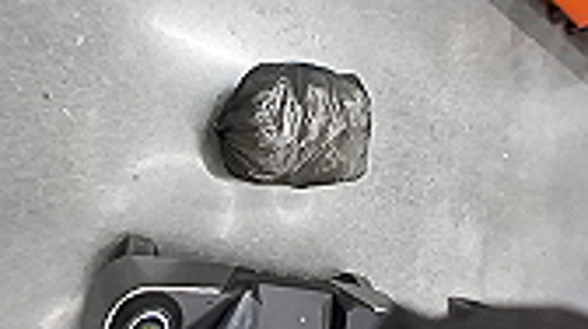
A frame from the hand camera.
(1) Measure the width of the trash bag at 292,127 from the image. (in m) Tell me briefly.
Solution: The trash bag at 292,127: about 0.318 m.
